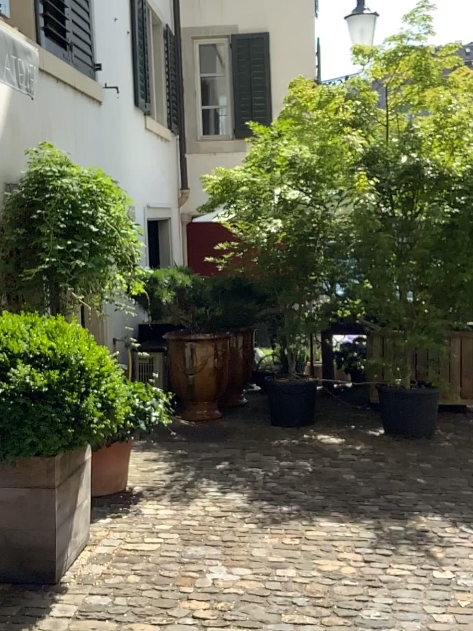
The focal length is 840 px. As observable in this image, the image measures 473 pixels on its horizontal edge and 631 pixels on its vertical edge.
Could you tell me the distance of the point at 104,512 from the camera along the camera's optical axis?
4.69 m

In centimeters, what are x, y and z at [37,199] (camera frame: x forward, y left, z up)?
(472, 112, 65)

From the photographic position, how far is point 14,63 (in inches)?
113

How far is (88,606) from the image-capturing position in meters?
3.40

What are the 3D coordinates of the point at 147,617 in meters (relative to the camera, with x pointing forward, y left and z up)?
(3.29, 0.34, -1.16)

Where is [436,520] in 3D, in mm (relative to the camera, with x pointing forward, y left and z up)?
(4646, -1095, -1120)

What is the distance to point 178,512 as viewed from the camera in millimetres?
4729

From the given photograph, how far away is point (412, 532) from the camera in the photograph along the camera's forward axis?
442 centimetres

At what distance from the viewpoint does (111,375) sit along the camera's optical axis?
3.90 m

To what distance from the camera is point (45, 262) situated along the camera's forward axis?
4.70m

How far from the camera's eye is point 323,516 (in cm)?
471

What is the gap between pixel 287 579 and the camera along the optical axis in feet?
12.2
